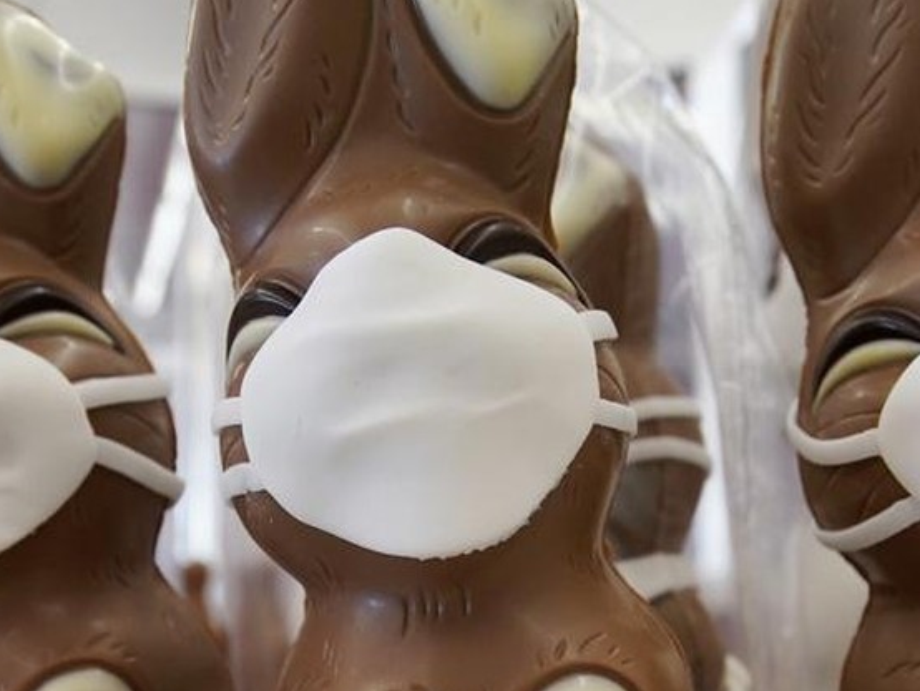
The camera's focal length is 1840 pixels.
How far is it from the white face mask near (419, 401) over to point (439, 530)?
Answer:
0.8 inches.
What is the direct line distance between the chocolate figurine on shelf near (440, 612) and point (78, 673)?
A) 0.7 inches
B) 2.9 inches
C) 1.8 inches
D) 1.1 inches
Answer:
B
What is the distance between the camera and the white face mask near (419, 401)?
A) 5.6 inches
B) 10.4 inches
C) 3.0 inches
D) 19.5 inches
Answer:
B
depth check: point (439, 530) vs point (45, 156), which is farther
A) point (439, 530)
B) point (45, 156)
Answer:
B
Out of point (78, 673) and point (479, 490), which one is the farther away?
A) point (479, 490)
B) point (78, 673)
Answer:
B
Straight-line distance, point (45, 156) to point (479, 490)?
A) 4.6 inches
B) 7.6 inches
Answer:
A
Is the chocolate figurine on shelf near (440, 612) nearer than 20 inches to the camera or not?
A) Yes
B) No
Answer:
A
